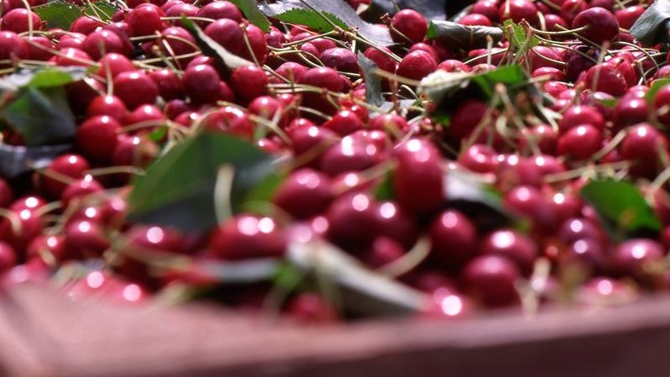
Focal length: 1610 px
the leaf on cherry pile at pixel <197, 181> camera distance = 67.8 cm
